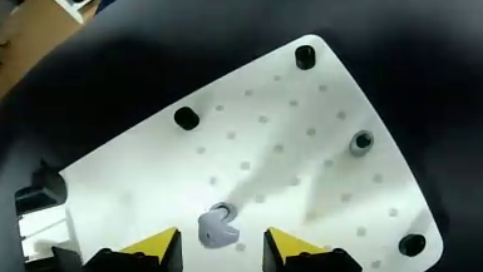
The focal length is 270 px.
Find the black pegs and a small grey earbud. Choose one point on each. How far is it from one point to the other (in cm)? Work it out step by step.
Black pegs: at (412, 246), depth ~ 10.0 cm
Small grey earbud: at (217, 227), depth ~ 11.0 cm
Offset across the image ~ 9.5 cm
Depth offset = 11.0 - 10.0 = 1.0 cm
Distance = sqrt(offset across the image**2 + depth offset**2) = sqrt(9.5**2 + 1.0**2) = 9.6 cm
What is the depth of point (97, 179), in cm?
17.2
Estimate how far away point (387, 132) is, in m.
0.129
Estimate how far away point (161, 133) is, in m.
0.168
